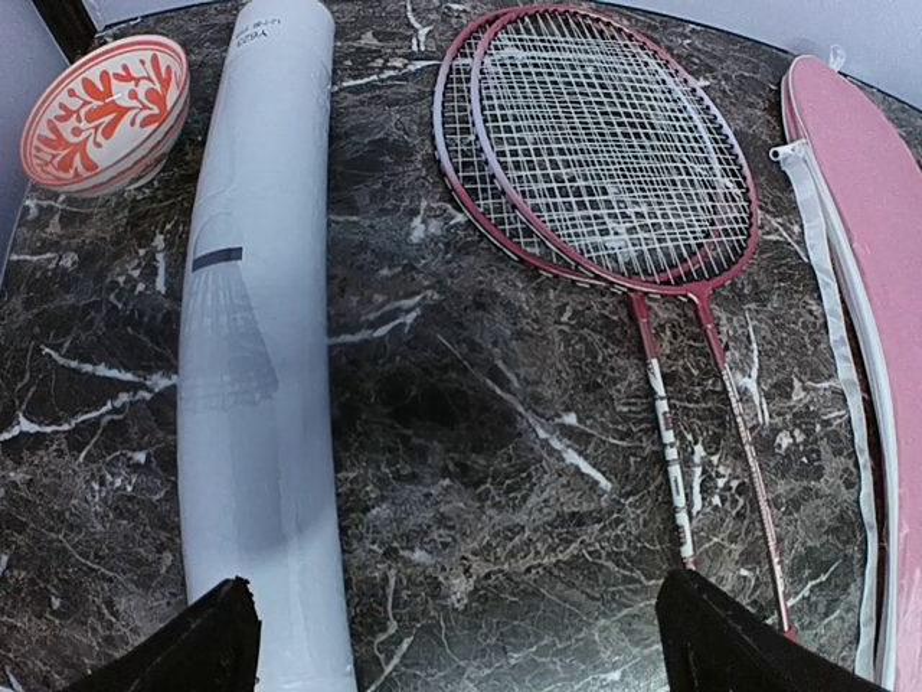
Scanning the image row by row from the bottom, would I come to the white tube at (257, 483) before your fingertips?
No.
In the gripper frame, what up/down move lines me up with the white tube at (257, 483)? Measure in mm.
Down: 24 millimeters.
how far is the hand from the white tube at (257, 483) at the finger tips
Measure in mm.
102 millimeters.
